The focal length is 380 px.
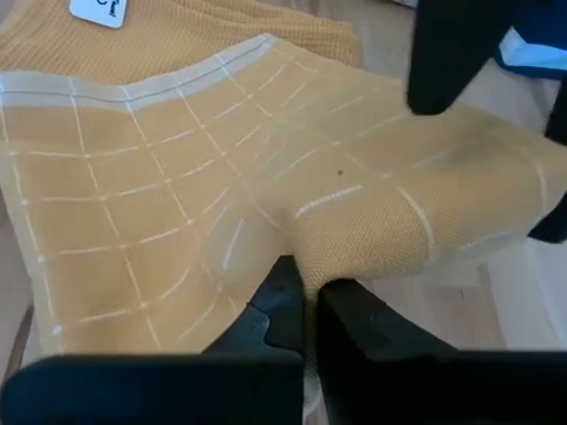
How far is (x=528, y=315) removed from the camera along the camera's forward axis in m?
0.249

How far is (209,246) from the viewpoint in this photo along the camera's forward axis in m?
0.200

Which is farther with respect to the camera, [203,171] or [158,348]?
[203,171]

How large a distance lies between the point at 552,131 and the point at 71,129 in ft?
0.762

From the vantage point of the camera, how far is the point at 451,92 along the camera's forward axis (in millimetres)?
86

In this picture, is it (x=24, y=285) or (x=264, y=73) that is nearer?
(x=24, y=285)

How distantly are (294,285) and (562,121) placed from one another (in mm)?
118

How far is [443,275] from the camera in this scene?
0.248 metres

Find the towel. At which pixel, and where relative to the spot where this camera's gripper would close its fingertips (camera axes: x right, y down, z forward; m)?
(365, 230), offset (0.014, -0.014, -0.016)

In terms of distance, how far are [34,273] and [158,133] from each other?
0.111 meters

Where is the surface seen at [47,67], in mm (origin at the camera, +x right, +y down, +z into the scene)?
(-157, -96, 243)

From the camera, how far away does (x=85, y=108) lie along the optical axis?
226 millimetres

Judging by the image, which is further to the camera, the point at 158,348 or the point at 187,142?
the point at 187,142

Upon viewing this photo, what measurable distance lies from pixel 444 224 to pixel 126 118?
8.32 inches

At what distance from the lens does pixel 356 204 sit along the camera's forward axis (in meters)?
0.099

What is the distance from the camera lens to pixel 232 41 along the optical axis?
0.289 metres

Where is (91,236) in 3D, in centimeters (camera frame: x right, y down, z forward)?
(-10.1, 1.3, 19.5)

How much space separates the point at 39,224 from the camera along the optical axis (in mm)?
182
